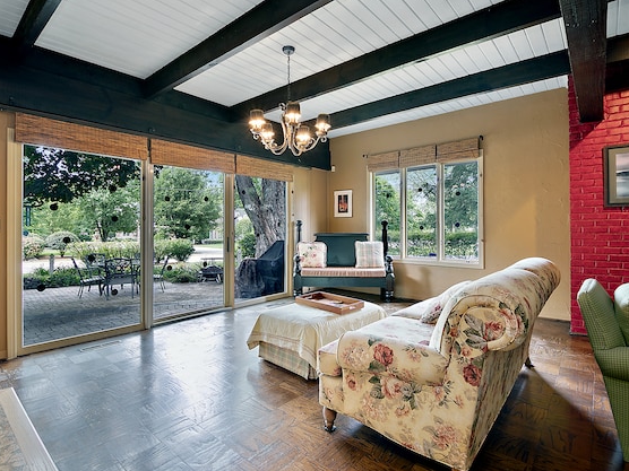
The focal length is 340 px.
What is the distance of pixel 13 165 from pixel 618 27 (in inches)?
215

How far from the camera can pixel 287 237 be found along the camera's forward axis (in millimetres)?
5845

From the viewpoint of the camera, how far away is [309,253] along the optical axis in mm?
5501

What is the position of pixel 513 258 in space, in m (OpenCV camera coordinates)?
(2.62, 0.30, 4.48)

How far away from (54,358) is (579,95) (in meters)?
5.22

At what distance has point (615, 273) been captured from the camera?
136 inches

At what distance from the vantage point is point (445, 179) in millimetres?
5094

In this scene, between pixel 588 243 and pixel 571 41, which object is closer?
pixel 571 41

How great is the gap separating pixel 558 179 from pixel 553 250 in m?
0.88

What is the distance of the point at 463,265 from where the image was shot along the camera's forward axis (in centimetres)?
488

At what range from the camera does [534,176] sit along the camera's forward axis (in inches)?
170

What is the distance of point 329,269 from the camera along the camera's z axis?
5254mm

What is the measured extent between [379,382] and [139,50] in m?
3.38

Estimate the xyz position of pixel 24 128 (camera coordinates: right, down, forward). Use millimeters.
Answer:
(-2668, -989, 3128)

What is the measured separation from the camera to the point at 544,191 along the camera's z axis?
4243 mm

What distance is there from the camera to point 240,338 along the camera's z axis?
12.1ft

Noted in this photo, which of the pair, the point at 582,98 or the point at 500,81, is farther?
the point at 500,81

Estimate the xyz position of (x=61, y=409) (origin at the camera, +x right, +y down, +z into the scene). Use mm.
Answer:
(-1689, 1163, 2275)

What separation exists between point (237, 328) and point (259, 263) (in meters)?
1.54

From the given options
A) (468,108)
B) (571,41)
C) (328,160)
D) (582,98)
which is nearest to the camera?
(571,41)

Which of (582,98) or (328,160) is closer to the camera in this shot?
(582,98)

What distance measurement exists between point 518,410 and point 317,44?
326 centimetres

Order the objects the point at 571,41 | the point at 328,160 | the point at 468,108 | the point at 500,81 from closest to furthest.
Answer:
the point at 571,41 < the point at 500,81 < the point at 468,108 < the point at 328,160
